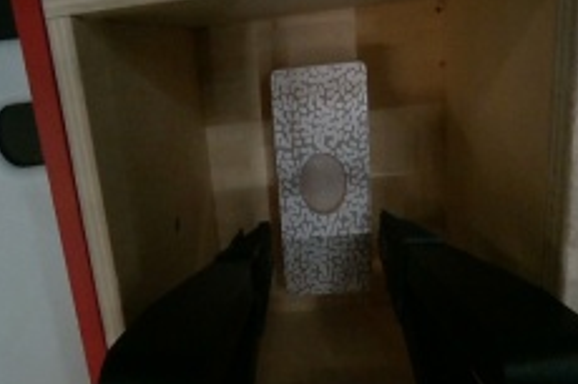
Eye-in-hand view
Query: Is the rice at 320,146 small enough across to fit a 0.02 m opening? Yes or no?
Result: no
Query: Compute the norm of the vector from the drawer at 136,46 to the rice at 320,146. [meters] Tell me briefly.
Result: Somewhere around 0.068 m.
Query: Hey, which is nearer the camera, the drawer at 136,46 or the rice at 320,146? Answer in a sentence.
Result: It's the drawer.
